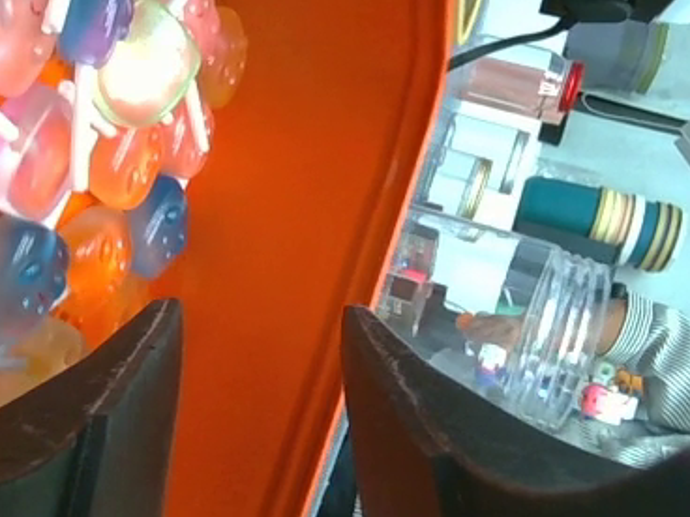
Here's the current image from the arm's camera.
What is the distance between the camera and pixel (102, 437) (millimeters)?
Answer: 82
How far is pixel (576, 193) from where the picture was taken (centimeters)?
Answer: 267.8
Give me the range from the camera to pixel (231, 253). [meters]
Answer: 0.182
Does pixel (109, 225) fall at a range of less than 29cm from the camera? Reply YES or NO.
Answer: YES
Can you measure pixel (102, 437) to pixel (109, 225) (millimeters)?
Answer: 73
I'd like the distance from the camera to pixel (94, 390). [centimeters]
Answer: 9.5
